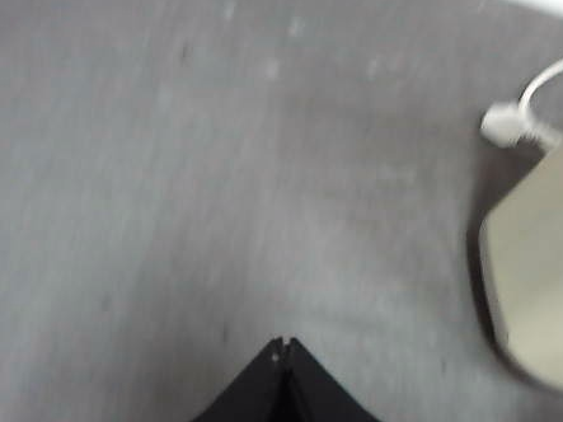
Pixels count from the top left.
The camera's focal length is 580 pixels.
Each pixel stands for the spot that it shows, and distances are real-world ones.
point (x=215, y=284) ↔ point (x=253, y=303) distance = 2.7 cm
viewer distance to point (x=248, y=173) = 43.1 cm
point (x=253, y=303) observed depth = 36.9 cm
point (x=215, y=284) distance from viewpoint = 36.9 cm
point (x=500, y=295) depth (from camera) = 38.8 cm
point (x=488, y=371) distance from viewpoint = 38.7 cm
